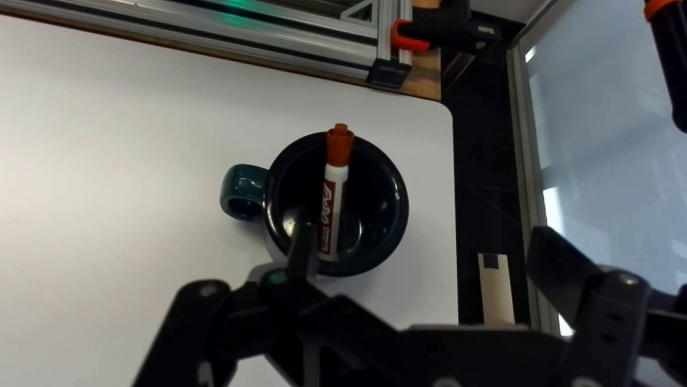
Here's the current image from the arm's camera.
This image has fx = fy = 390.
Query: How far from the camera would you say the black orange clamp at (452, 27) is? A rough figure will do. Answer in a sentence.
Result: It's roughly 15 inches from the lens.
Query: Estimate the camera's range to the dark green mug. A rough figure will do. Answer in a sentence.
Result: The depth is 12 inches.
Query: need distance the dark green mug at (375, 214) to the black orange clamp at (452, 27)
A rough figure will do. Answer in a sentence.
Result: I get 8 inches.
